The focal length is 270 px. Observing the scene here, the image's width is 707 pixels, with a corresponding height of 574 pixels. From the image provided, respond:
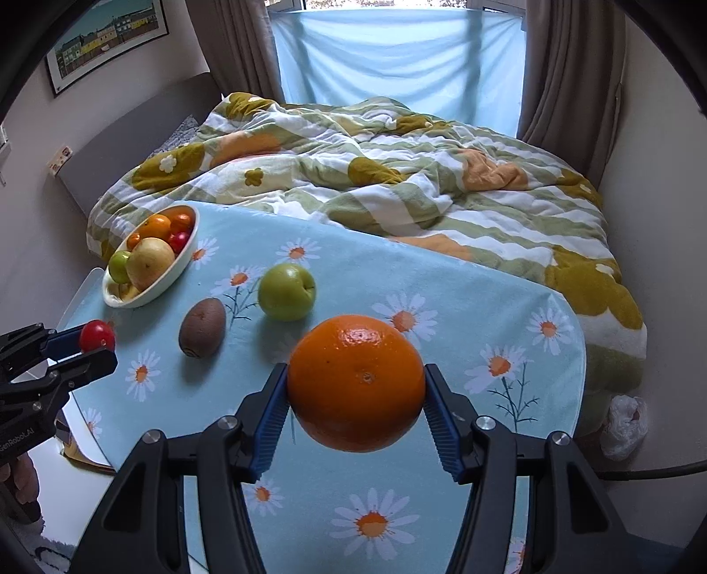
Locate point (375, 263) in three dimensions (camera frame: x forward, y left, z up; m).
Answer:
(0.292, -0.023, 0.042)

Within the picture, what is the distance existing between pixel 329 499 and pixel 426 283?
220mm

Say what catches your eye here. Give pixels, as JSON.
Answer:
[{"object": "tomato", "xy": [96, 335]}, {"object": "white plastic bag", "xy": [625, 424]}]

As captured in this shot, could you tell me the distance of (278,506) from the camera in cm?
16.7

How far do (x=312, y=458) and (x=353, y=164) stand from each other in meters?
0.683

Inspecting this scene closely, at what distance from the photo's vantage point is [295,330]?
0.256 m

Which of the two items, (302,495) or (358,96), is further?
(358,96)

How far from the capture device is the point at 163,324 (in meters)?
0.276

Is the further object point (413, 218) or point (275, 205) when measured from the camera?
point (275, 205)

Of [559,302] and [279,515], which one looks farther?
[559,302]

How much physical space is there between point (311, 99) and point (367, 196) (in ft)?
4.243

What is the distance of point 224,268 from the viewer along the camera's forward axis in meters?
0.315

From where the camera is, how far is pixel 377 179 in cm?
64.0

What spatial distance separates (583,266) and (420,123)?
827 millimetres

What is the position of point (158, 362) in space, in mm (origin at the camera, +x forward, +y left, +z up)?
(247, 224, -69)

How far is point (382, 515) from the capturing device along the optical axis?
0.522ft

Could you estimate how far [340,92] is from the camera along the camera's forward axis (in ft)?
3.911

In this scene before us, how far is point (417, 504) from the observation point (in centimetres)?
16.1
